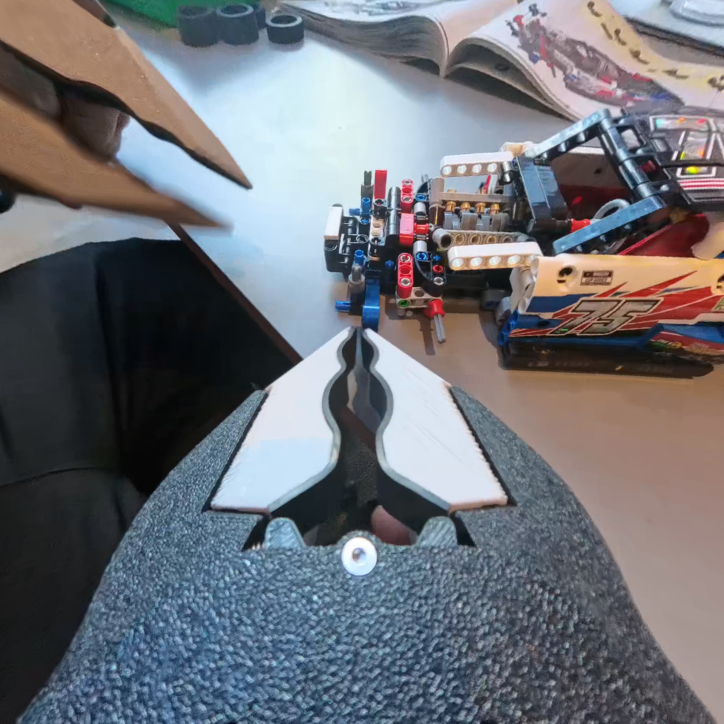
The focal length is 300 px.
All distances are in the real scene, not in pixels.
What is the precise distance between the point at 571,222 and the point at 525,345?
56 mm

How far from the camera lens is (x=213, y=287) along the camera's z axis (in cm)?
32.3

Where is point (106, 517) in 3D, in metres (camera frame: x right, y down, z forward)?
(-0.182, 0.111, 0.216)

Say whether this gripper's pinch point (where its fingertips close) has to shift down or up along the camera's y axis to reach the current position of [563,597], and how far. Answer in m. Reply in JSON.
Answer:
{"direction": "down", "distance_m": 0.051}

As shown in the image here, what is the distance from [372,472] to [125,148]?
0.319 metres

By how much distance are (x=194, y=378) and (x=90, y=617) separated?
0.323 m

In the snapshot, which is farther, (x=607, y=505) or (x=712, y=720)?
(x=607, y=505)

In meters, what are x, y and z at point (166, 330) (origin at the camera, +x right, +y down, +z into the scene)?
(-0.202, -0.033, 0.314)

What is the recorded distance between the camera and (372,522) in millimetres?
130

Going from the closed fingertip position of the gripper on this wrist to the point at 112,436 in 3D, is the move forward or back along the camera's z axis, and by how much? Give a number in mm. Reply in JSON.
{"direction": "forward", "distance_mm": 104}

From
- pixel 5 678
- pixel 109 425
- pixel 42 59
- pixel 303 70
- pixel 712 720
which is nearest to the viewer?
pixel 712 720

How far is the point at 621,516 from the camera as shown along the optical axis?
0.409 feet

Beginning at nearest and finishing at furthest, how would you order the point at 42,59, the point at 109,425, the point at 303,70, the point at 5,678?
the point at 42,59 → the point at 5,678 → the point at 109,425 → the point at 303,70

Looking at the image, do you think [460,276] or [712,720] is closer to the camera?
[712,720]

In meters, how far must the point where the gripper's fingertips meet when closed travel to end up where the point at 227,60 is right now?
0.384

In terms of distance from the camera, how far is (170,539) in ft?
0.188

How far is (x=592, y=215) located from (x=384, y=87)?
0.842 feet

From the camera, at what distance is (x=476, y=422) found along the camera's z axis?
84 millimetres

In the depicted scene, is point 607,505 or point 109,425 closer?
point 607,505

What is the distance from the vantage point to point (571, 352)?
146 mm

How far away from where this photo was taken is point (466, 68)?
32.3 cm

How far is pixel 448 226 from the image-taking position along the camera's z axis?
0.518 ft

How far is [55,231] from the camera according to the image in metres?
1.188

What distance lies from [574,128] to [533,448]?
0.151 m

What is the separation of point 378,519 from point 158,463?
0.270 meters

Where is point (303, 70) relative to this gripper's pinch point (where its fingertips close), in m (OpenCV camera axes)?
(-0.061, -0.292, 0.166)

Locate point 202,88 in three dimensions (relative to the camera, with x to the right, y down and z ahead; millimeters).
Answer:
(-156, -268, 298)
